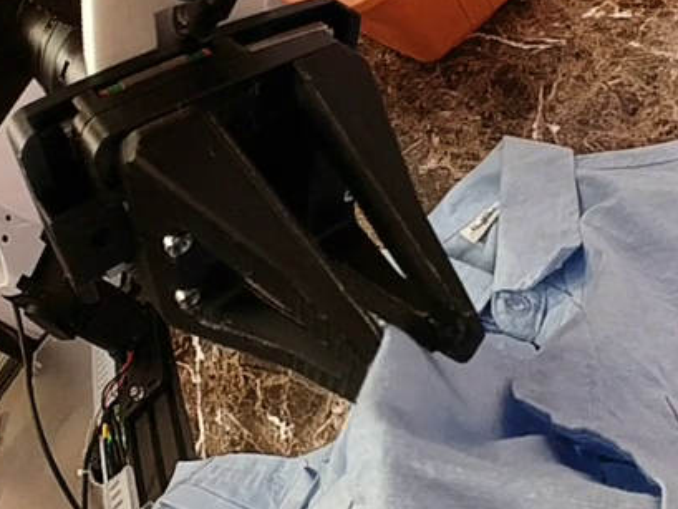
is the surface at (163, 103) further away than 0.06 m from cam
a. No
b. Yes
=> b
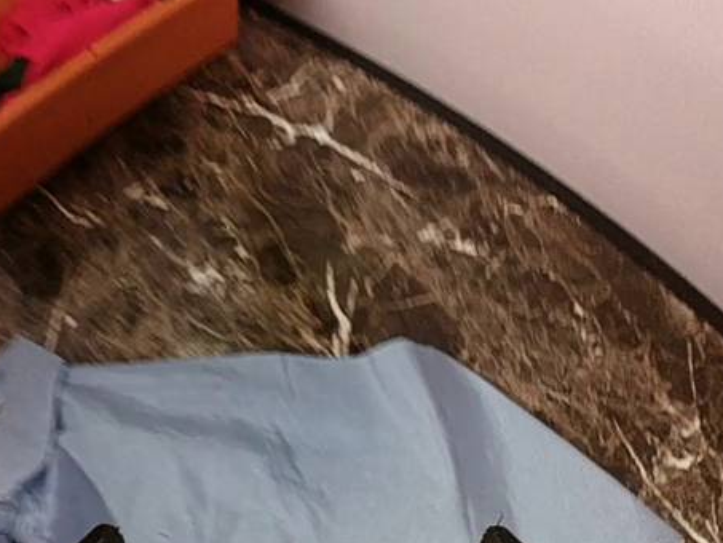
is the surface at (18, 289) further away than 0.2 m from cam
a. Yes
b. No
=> a
